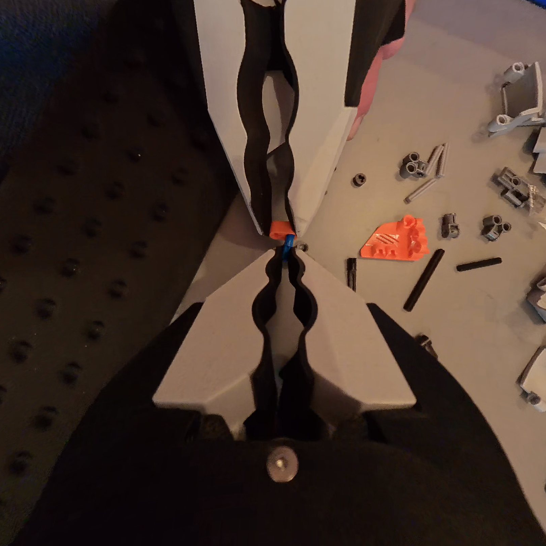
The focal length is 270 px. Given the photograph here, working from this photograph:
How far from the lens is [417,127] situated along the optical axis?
0.592 feet

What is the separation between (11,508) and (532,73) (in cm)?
36.6

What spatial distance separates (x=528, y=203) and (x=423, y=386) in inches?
7.58

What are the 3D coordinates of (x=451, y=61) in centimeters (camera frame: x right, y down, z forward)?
(12.6, -14.8, 18.6)

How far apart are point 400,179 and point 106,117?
172 millimetres

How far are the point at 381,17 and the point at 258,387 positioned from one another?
115 millimetres

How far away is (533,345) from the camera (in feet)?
0.58

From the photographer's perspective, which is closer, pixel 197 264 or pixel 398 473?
pixel 398 473

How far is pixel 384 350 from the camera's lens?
0.246 ft

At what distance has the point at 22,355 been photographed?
0.426 ft

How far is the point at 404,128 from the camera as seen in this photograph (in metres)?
0.18

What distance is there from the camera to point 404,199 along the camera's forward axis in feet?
0.58

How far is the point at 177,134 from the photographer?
0.14 m

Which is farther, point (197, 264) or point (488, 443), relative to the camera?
point (197, 264)

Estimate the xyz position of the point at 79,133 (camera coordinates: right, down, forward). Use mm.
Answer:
(-95, -69, 140)

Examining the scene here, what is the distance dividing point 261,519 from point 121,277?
0.406 feet

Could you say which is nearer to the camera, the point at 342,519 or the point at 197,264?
the point at 342,519

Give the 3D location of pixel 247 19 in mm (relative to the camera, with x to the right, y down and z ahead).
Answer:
(-9, -95, 103)

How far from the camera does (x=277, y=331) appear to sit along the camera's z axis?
0.16 metres

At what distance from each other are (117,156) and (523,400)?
285mm

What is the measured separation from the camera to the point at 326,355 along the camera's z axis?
7.4cm
